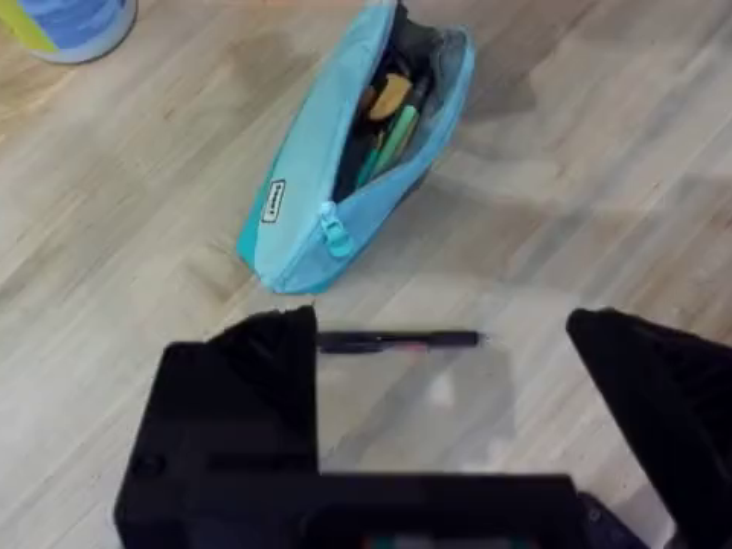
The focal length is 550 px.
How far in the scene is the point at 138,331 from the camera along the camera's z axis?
416mm

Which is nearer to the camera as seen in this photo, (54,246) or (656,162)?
(54,246)

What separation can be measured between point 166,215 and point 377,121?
0.182 metres

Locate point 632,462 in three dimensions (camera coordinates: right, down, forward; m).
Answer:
(0.198, 0.141, 0.432)

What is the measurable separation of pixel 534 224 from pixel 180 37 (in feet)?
1.091

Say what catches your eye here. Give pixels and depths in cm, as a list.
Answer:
- dark pen (400, 343): 42.7 cm

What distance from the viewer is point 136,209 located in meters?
0.432

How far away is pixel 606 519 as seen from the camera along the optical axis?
0.411 meters

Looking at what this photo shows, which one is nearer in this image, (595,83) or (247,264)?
(247,264)

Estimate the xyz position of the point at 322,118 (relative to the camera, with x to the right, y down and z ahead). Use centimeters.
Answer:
(-3.1, -10.9, 38.8)

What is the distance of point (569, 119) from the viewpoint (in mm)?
476

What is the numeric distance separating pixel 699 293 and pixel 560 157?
0.151 meters

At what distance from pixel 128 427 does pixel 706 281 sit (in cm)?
46.2

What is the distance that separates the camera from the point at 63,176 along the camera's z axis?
17.01 inches

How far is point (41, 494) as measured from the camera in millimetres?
390

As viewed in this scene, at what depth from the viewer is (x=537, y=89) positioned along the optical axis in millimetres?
479

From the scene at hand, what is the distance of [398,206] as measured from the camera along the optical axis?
45.1 cm

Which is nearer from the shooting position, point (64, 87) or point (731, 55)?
point (64, 87)
